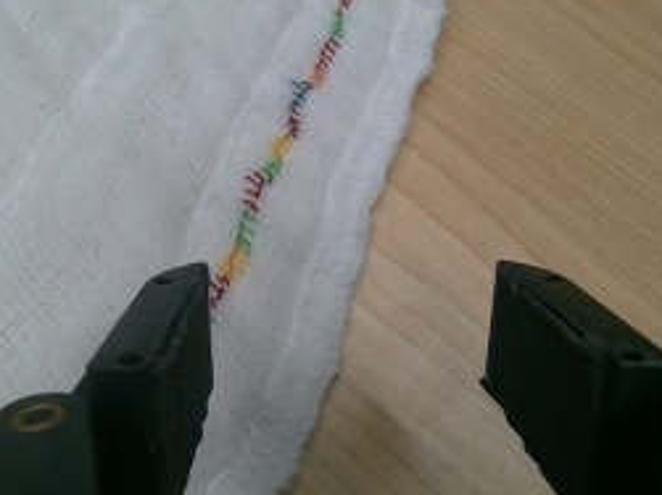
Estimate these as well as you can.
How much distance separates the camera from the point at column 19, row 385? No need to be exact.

5 inches.

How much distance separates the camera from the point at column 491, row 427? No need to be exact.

5 inches.

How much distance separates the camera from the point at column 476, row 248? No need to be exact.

6 inches.

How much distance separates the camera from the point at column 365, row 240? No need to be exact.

6 inches.

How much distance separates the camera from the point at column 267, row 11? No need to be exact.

7 inches.

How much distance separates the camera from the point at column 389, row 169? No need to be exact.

6 inches.

